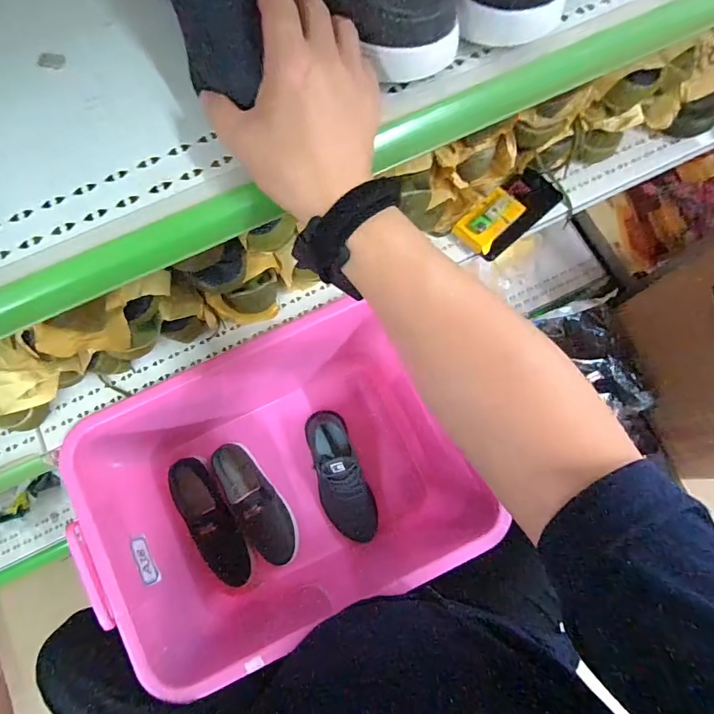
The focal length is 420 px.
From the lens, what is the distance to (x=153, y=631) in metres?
0.508

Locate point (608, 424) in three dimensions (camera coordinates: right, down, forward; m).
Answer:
(0.150, 0.043, 0.269)

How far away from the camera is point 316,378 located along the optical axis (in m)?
0.877

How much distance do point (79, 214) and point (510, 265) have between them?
99.5 centimetres

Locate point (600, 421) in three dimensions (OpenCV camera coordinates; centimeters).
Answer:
(14.4, 4.1, 26.6)

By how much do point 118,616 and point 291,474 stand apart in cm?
38.9

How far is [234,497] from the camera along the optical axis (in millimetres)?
762

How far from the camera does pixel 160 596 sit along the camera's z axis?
56.0 centimetres

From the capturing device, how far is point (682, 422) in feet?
3.065

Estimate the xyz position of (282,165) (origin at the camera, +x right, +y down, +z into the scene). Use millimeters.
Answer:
(-50, -118, 278)

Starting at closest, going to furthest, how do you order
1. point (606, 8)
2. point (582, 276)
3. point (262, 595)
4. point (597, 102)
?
point (606, 8) → point (597, 102) → point (262, 595) → point (582, 276)

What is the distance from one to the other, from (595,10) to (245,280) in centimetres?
42.3

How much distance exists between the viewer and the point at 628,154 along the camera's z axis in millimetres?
765

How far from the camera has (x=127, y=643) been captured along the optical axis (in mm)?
471

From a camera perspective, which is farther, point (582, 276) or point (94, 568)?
point (582, 276)

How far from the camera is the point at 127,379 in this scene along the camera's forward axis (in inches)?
22.90

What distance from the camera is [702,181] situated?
121.1cm

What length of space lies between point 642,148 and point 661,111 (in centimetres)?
5.2

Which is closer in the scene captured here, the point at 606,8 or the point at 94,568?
the point at 606,8

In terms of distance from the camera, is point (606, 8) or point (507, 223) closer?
point (606, 8)

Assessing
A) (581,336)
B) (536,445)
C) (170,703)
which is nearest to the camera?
(536,445)

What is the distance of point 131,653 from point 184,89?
0.612 m

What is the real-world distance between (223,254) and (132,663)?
523 mm
